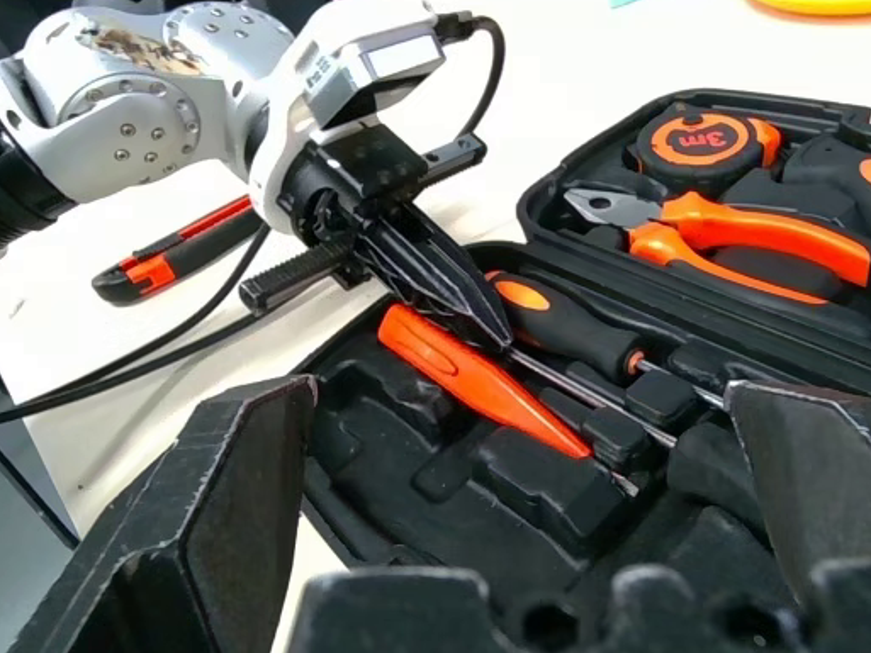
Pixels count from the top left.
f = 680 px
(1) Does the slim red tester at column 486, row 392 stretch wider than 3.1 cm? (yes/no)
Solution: No.
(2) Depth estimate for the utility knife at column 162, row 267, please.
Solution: 399 mm.
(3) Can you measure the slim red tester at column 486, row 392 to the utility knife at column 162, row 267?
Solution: 257 mm.
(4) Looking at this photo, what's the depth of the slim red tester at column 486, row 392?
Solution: 242 mm.
